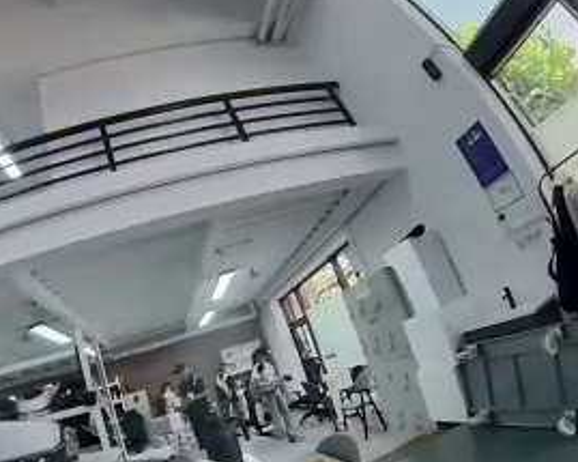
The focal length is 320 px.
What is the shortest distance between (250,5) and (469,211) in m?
3.505

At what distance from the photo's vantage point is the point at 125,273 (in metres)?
3.464

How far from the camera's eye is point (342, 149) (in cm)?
322.0

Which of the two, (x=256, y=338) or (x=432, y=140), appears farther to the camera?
(x=256, y=338)

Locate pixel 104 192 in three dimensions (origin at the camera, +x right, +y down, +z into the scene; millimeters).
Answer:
(-1339, -341, 2185)

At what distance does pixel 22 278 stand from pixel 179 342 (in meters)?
3.393

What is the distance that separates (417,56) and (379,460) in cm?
362.3

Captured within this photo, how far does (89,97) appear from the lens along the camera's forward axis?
10.116ft

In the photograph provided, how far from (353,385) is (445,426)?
1.619 metres

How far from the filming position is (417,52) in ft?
9.702

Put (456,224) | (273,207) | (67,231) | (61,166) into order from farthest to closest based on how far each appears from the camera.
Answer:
(273,207) > (456,224) > (61,166) > (67,231)

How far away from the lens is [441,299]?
2.963 metres

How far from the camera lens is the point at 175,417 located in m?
3.964

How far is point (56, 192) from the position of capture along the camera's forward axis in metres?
2.058

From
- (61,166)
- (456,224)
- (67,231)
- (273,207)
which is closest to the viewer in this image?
(67,231)

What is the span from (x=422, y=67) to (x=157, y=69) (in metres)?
2.729

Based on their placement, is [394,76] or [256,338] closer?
[394,76]

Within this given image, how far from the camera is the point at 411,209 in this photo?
349.3 centimetres

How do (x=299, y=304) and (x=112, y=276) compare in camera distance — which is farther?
(x=299, y=304)

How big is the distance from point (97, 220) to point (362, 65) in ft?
10.173

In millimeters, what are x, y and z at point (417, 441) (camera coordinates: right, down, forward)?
(1416, 1965, 2923)

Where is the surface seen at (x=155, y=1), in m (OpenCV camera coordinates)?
(-1.330, -2.806, 3.396)

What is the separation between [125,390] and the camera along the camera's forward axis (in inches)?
179.77
